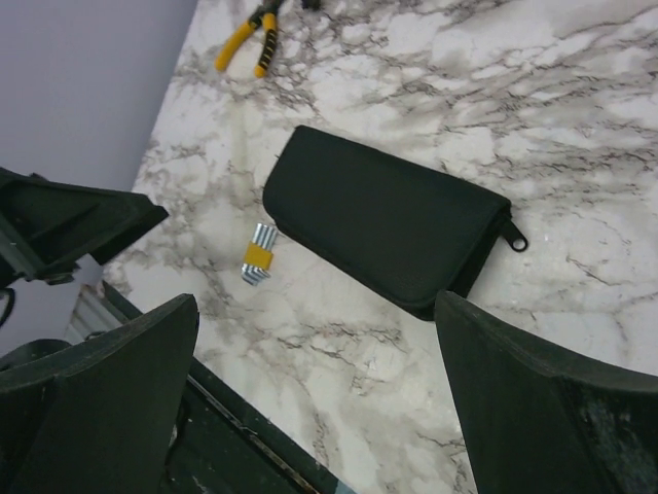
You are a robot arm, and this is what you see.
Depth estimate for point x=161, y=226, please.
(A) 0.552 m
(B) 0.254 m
A
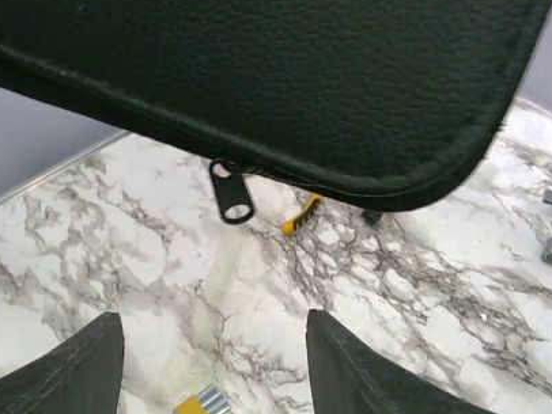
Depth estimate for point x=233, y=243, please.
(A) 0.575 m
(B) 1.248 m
A
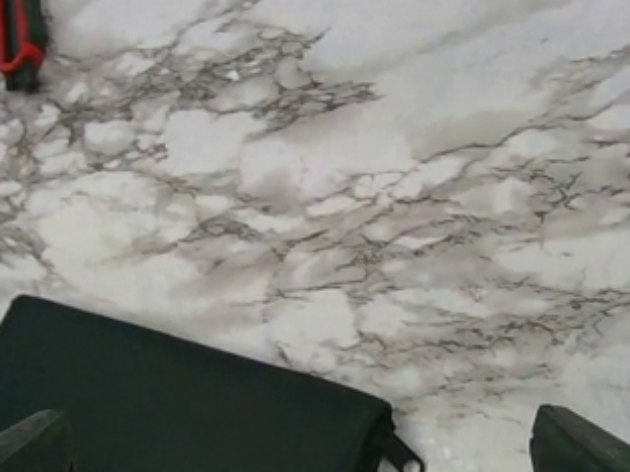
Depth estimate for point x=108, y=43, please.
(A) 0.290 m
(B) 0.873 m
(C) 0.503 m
C
